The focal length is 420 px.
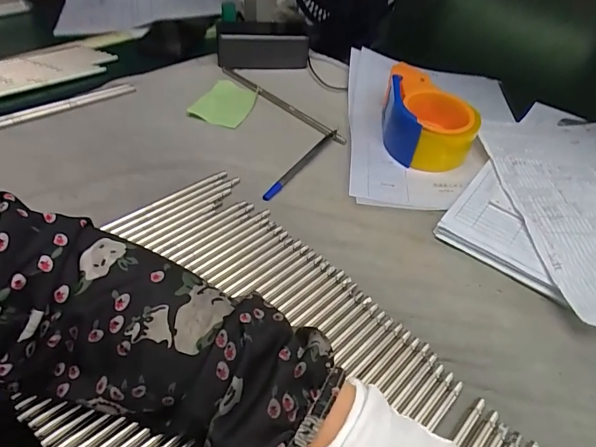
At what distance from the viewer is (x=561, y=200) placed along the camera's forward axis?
0.44 meters

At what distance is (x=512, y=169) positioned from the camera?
46.8 centimetres

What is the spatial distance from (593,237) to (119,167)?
46.8 centimetres

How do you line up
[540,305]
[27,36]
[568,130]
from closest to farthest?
1. [540,305]
2. [568,130]
3. [27,36]

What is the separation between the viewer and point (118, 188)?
0.42m

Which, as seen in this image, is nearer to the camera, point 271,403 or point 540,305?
point 271,403

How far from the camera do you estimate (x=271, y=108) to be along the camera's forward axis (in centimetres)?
56.8

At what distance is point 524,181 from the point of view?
45.7 centimetres

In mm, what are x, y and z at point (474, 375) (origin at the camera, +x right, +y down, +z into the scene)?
(126, 108, 301)

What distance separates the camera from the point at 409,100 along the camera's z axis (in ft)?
1.64

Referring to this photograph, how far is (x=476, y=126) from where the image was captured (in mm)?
465

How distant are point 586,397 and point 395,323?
0.14m

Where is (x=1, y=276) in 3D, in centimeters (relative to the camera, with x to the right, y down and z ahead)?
(-14.1, 2.5, 20.2)

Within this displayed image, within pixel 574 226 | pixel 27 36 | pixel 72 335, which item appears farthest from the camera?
pixel 27 36

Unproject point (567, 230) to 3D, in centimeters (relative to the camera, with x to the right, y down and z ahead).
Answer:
(25.7, 0.6, 40.3)

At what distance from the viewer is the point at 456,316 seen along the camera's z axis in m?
0.34

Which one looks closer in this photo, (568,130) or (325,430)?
(325,430)

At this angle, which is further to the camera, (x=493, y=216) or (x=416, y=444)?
(x=493, y=216)

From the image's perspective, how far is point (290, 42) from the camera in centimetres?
60.1

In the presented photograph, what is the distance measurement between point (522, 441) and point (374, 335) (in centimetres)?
11.2

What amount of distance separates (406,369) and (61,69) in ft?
1.90

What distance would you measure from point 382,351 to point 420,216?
0.547 ft

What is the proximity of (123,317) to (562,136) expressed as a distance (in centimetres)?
55.4
